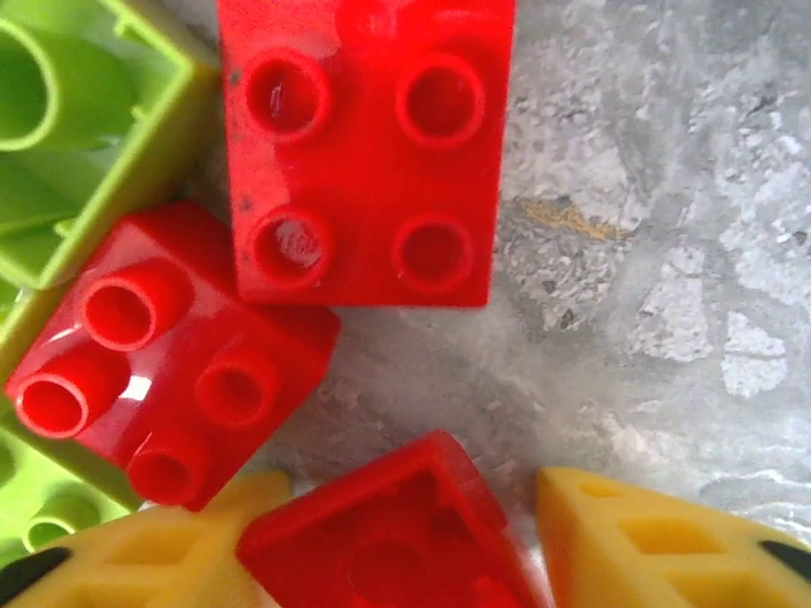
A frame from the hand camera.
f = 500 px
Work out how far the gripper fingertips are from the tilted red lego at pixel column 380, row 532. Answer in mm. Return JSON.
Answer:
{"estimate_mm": 26}
